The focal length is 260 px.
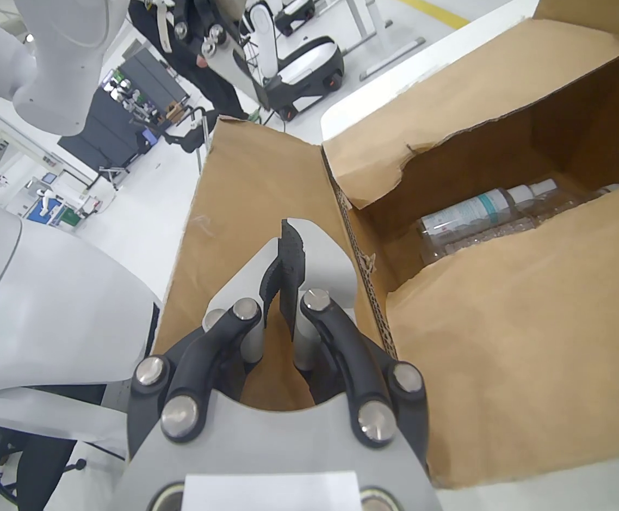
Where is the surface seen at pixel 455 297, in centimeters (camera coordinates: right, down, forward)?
(8.4, 2.4, 15.7)

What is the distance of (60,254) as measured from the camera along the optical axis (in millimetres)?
273

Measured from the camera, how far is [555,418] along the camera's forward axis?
3.98 inches

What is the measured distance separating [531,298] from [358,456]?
0.130 meters

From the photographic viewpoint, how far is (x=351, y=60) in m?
2.011

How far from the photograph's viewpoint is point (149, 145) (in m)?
4.387

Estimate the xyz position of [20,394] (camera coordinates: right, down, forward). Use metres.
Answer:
(-0.309, 0.152, 0.237)

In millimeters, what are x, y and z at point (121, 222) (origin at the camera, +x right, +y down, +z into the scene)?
(-2518, -424, 3200)

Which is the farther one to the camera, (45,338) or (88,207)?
(88,207)

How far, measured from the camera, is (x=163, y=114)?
3915mm

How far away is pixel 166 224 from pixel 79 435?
2.488 meters

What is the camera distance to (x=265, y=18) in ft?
5.246

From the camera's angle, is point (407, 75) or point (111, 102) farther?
point (111, 102)

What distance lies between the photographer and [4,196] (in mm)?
4114

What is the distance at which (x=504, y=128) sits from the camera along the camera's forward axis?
0.290m

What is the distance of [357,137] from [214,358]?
0.856 ft

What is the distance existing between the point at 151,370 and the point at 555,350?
0.158 m

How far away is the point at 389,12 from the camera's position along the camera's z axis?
79.95 inches

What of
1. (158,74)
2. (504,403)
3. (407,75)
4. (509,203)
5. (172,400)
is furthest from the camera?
(158,74)

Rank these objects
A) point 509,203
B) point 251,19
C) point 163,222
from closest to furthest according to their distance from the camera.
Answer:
point 509,203 → point 251,19 → point 163,222

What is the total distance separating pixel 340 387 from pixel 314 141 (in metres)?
1.915

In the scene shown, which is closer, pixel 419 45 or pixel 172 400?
pixel 172 400

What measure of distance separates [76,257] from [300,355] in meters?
0.349
